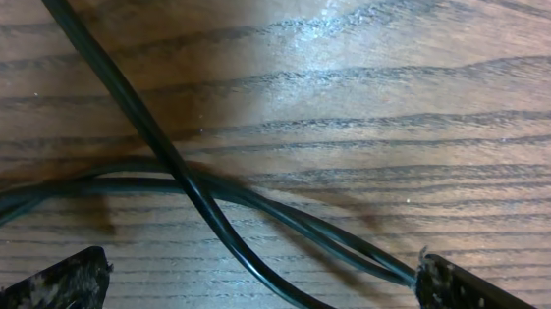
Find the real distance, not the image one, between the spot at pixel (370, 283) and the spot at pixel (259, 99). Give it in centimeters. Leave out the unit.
8.2
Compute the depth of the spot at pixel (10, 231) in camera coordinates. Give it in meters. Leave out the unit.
0.096
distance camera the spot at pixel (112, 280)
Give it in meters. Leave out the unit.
0.106
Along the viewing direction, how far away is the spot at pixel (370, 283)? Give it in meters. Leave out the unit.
0.122
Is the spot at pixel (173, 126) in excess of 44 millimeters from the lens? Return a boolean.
True
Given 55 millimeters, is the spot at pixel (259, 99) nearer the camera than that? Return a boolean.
False
